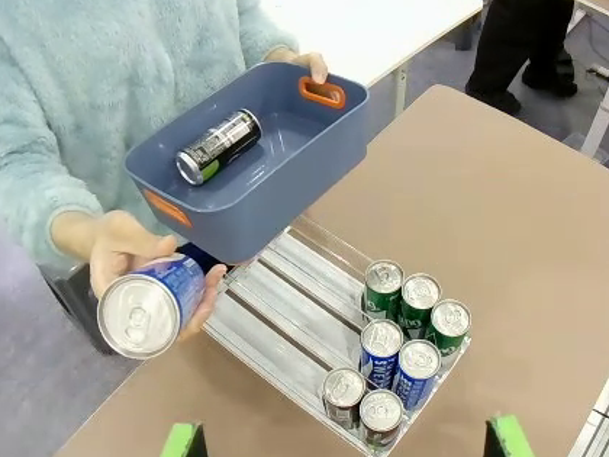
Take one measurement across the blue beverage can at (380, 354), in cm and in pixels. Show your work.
True size ≈ 4.5 cm
Edge pixels: (361, 353), (397, 356)
Size in the image = √((397 - 361)² + (356 - 353)²) = 36 px
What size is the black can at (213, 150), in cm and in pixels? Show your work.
True size ≈ 12.4 cm
Edge pixels: (181, 174), (257, 120)
Size in the image = √((257 - 181)² + (174 - 120)²) = 93 px
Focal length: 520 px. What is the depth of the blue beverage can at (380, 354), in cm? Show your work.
Depth = focal length · true size / size in the image = 520 · 4.5 / 36 = 65.0 cm
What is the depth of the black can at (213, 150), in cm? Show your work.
Depth = focal length · true size / size in the image = 520 · 12.4 / 93 = 69.3 cm
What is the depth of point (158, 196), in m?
0.541
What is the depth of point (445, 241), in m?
0.883
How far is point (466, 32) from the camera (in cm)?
268.0
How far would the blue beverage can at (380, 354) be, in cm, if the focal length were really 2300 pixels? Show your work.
Depth = focal length · true size / size in the image = 2300 · 4.5 / 36 = 287.5 cm
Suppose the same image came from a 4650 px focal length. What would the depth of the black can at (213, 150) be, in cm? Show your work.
Depth = focal length · true size / size in the image = 4650 · 12.4 / 93 = 620.0 cm
